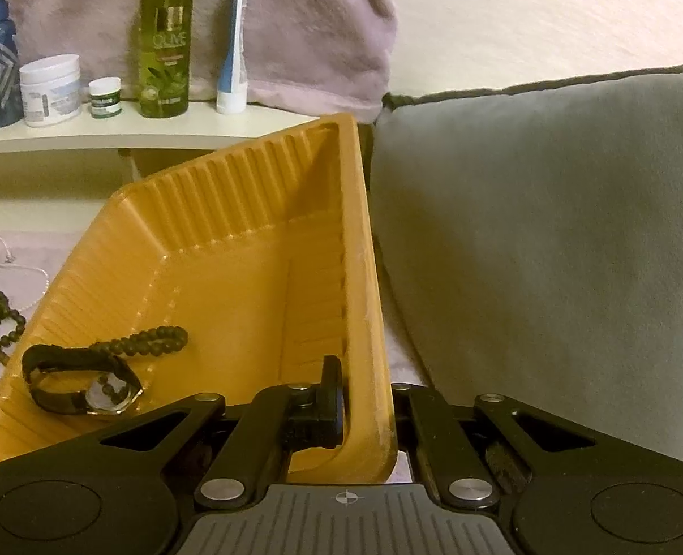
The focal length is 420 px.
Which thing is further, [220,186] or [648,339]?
[220,186]

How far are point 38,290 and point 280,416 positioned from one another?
301 mm

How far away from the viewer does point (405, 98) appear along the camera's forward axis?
1.203 feet

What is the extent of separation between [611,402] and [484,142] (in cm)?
16.9

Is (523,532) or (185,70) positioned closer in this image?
(523,532)

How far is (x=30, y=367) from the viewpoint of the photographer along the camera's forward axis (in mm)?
164

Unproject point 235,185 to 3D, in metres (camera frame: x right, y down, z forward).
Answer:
(-0.079, -0.068, 0.306)

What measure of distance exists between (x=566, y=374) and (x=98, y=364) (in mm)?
245

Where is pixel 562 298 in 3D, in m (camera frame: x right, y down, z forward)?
(0.110, 0.011, 0.191)

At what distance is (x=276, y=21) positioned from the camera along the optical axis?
32.2 centimetres

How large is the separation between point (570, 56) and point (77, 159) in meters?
0.573

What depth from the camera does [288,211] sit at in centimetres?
31.5

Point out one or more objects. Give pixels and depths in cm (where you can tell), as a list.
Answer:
- grey cushion [574,242]: 18.8 cm
- black-strapped watch [81,387]
- dark bead bracelet [149,341]
- green olive spray bottle [166,39]: 28.5 cm
- orange tray [364,282]: 13.0 cm

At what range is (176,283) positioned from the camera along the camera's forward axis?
0.289 meters

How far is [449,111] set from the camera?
29.3 cm

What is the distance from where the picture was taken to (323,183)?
303 millimetres

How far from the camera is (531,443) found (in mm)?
64

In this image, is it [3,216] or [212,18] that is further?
[3,216]
